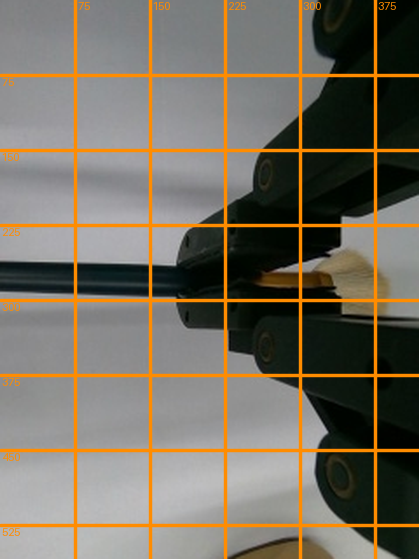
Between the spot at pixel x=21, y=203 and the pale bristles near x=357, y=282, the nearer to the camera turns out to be the pale bristles near x=357, y=282.
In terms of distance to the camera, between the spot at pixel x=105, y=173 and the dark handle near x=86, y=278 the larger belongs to the spot at pixel x=105, y=173.
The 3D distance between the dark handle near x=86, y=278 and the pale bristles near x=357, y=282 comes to 67 mm.
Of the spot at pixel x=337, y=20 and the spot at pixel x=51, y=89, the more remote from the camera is the spot at pixel x=51, y=89.
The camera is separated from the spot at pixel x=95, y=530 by 171 mm.
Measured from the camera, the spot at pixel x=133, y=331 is 167 mm away.
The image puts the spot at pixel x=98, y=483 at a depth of 170 mm.
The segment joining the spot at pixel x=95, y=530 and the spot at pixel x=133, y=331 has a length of 99 mm.
